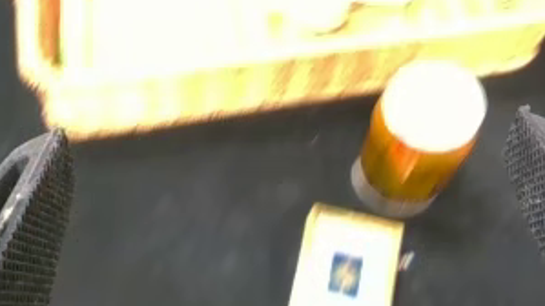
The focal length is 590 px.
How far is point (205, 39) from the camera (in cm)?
48.5
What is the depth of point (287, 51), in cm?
39.9
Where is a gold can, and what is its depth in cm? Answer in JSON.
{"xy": [432, 104], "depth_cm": 35.8}
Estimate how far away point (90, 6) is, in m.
0.498
